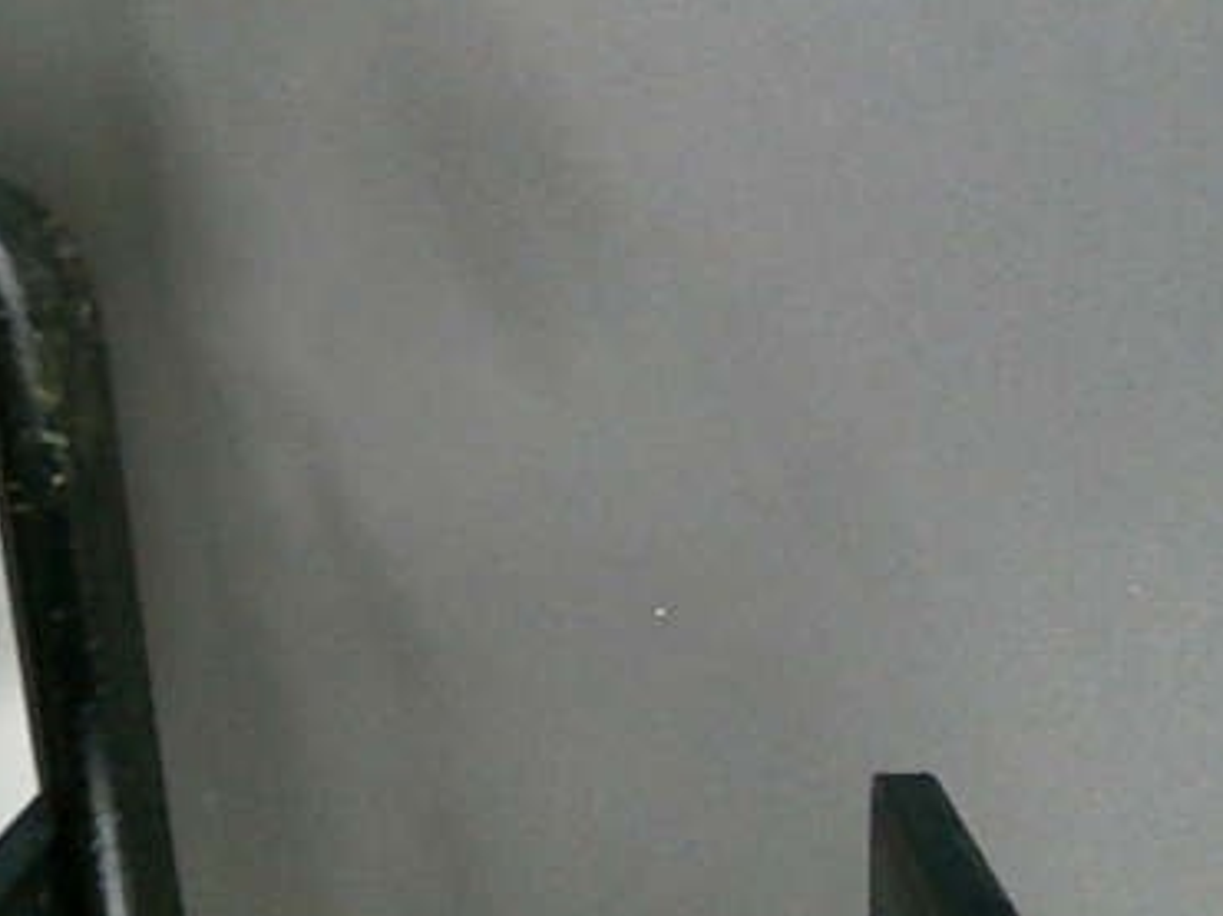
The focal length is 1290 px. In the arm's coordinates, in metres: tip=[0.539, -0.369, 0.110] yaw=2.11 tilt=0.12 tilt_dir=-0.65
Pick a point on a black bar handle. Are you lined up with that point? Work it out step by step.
Black bar handle: pixel (77, 663)
Where the gripper would land: (598, 585)
Error right in the picture: about -0.041 m
Error up in the picture: about 0.035 m, after correcting for the viewing angle (in raw pixels, the point is below the landing spot)
Picture right, in the arm's axes = (cos(yaw), sin(yaw)) = (cos(2.11), sin(2.11)) = (-0.513, 0.858)
Picture up, in the arm's axes = (-sin(yaw), cos(yaw)) = (-0.858, -0.513)
Move = error right * picture right + error up * picture up = -0.041 * (-0.513, 0.858) + 0.035 * (-0.858, -0.513) = (-0.009, -0.053) m
Target = tip + move = (0.539, -0.369) + (-0.009, -0.053) = (0.530, -0.422) m
Distance to move = sqrt((-0.009)^2 + (-0.053)^2) = 0.054 m
Lined up (within 0.02 m)? 0.054 >= 0.02, so no
